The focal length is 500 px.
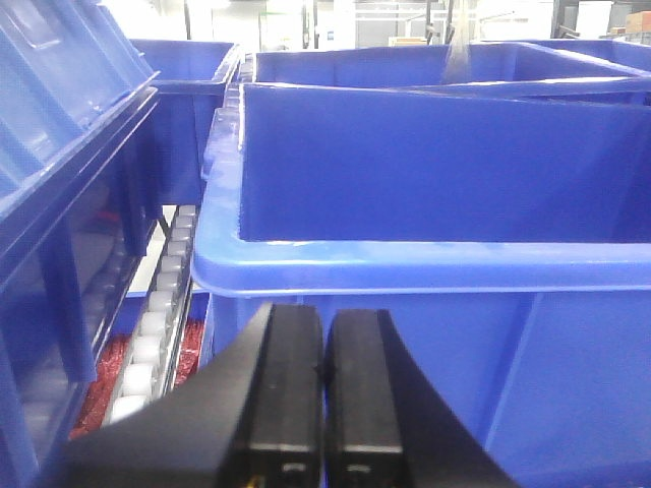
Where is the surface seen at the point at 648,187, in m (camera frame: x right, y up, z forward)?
(0.363, 0.037, 0.550)

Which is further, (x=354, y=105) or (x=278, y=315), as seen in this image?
(x=354, y=105)

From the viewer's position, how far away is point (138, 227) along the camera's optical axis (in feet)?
1.693

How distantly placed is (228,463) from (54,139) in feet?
0.886

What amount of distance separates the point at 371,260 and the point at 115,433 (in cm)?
12.8

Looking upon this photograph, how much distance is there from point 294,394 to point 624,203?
0.591 metres

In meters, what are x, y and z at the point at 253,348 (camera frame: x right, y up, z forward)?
(-0.012, -0.024, 0.097)

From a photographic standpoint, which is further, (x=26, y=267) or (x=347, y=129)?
(x=347, y=129)

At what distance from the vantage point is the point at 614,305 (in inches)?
8.93

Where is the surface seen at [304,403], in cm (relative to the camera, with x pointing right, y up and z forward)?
(-0.2, -3.1, 8.6)

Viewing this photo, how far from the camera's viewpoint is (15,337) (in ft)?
0.851

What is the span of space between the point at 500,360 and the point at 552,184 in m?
0.387

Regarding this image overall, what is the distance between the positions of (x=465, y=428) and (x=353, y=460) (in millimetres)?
18

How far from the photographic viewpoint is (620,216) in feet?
1.852

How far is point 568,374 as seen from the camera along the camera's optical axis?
0.818ft

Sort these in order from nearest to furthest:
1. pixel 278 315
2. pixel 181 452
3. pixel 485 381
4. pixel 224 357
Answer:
pixel 181 452 → pixel 224 357 → pixel 278 315 → pixel 485 381

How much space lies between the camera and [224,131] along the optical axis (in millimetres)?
318

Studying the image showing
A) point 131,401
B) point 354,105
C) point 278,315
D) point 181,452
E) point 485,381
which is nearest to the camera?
point 181,452

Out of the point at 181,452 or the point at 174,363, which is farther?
the point at 174,363

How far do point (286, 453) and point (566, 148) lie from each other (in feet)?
1.822

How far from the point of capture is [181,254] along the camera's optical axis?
540 mm

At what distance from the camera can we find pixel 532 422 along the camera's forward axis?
0.864ft

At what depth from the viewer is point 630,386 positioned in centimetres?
26.2
